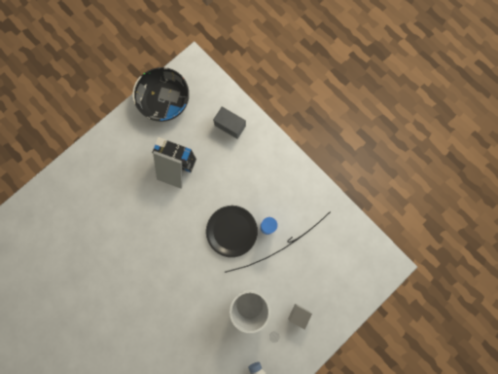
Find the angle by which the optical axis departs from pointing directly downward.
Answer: 9 deg
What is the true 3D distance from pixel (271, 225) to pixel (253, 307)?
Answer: 21.7 centimeters
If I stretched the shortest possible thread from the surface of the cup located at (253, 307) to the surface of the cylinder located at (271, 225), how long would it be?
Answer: 13.3 centimeters
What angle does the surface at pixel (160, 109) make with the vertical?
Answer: 89 deg
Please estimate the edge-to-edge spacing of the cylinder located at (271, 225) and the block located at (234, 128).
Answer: 22.6 centimeters
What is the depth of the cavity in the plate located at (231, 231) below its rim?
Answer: 0.8 centimeters
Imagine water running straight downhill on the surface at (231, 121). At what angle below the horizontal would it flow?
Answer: 0 deg
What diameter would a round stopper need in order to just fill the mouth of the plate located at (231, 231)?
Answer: 12.4 centimeters
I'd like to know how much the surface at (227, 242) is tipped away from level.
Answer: 0 deg
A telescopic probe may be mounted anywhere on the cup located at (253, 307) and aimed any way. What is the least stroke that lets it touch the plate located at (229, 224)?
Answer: 8.4 centimeters
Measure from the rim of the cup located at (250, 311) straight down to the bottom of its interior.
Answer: 9.4 centimeters
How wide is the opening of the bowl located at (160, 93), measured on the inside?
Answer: 13.9 centimeters
